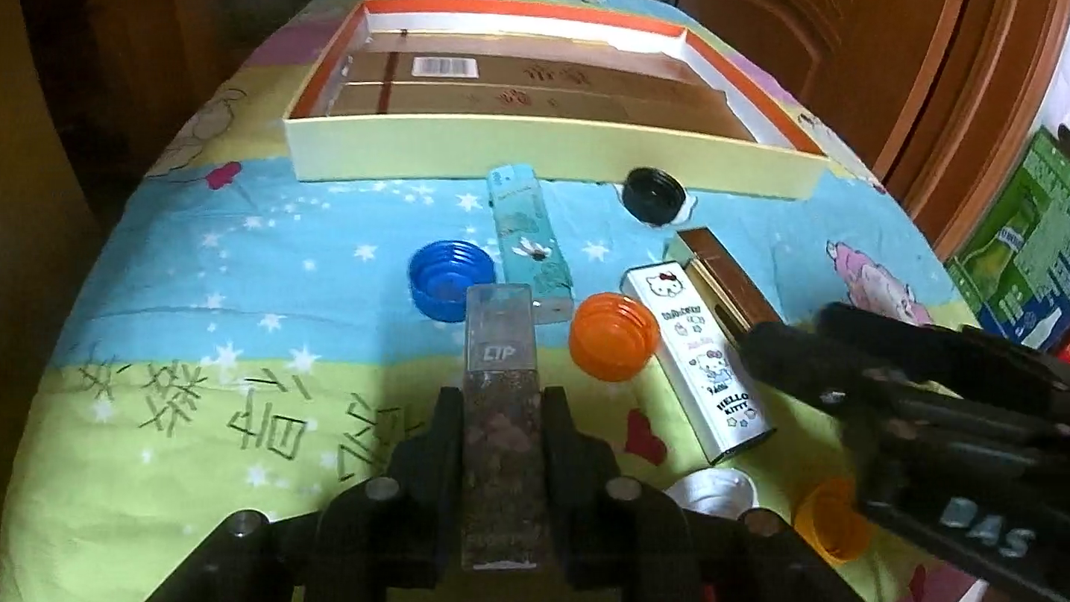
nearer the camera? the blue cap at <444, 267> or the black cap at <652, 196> the blue cap
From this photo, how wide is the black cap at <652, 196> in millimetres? 28 millimetres
